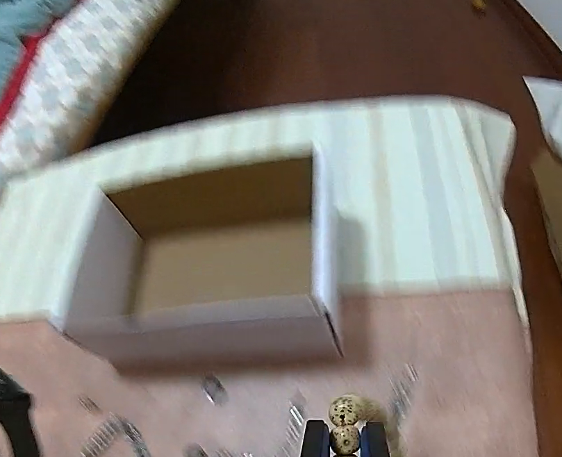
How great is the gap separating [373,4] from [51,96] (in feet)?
4.413

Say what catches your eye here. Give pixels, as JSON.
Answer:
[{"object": "silver chain bracelet", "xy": [117, 456]}, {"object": "wooden bead bracelet", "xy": [344, 438]}]

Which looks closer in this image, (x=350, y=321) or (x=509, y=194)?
(x=350, y=321)

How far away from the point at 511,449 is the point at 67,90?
756 millimetres

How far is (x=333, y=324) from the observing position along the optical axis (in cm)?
24.9

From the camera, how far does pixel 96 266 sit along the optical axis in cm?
30.9

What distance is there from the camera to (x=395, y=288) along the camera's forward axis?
0.286m

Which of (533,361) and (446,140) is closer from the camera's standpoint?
(446,140)

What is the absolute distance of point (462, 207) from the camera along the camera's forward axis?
0.315 m

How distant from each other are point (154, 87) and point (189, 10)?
746 millimetres

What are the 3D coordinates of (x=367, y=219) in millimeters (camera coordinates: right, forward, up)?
(66, 327, 7)

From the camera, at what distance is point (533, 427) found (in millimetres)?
209

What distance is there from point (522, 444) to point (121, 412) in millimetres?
276

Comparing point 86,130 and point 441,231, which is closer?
point 441,231

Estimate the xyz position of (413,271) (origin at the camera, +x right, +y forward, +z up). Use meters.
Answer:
(0.093, 0.291, -0.029)

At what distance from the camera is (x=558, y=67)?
106.2 centimetres

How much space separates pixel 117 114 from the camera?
141.5 centimetres

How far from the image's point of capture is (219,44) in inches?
61.24
